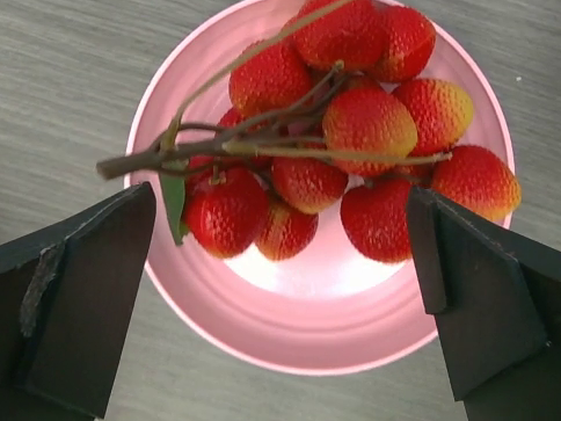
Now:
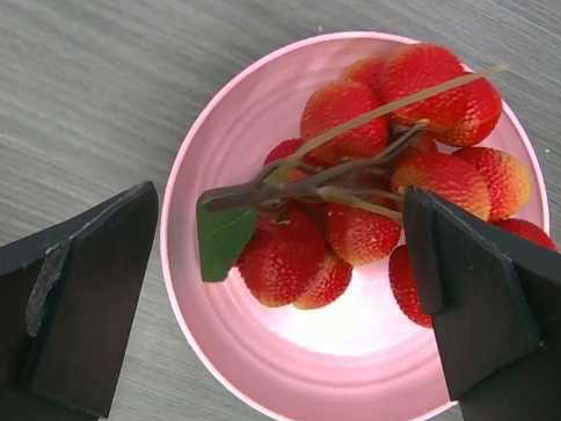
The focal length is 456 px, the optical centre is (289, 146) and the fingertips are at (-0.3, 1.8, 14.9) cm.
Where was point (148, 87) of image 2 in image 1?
[110, 74]
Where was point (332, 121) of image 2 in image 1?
[248, 78]
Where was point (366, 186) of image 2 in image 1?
[293, 134]
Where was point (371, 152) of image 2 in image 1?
[290, 102]
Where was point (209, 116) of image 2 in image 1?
[155, 89]
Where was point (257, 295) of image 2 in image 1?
[204, 249]
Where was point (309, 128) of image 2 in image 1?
[234, 88]
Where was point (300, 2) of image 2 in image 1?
out of view
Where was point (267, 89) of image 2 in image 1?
[215, 57]
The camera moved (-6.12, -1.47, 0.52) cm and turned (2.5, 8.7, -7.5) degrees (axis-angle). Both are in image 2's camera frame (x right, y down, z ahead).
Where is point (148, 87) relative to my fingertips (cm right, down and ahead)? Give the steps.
Match in image 1: (110, 74)
Lens distortion: small
Corrected for the turn = (110, 74) rotated by (-2.5, -8.7, 7.5) degrees = (37, 61)
Shift in x = 37 - 148 = -111 px
Pixels from centre = 37 - 289 = -252 px
Depth = (focal length · move right - pixels from centre · move ahead) / shift = (456 · (-6.12) - (-252) · 0.52) / (-111) = (-2790.72 - (-131.04)) / (-111) = -2659.68 / (-111) = 24.0 cm
Right of the camera = (x - centre x) · depth / focal length = (148 - 289) · 24.0 / 456 = -7.4 cm
Down from the camera = (y - centre y) · depth / focal length = (87 - 146) · 24.0 / 456 = -3.1 cm
From the fingertips = (right, down, depth) - fingertips = (-7.4, -3.1, 24.0) - (-0.3, 1.8, 14.9) = (-7.1, -4.9, 9.1) cm
Between the fingers? no
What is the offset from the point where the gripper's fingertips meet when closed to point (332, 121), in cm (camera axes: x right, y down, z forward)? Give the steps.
Match in image 1: (248, 78)
Lens distortion: small
Corrected for the turn = (248, 78) rotated by (-2.5, -8.7, 7.5) degrees = (186, 87)
Shift in x = 186 - 332 = -146 px
Pixels from centre = 186 - 289 = -103 px
Depth = (focal length · move right - pixels from centre · move ahead) / shift = (456 · (-6.12) - (-103) · 0.52) / (-146) = (-2790.72 - (-53.56)) / (-146) = -2737.16 / (-146) = 18.7 cm
Right of the camera = (x - centre x) · depth / focal length = (332 - 289) · 18.7 / 456 = 1.8 cm
Down from the camera = (y - centre y) · depth / focal length = (121 - 146) · 18.7 / 456 = -1.0 cm
From the fingertips = (right, down, depth) - fingertips = (1.8, -1.0, 18.7) - (-0.3, 1.8, 14.9) = (2.1, -2.8, 3.8) cm
Between the fingers? no
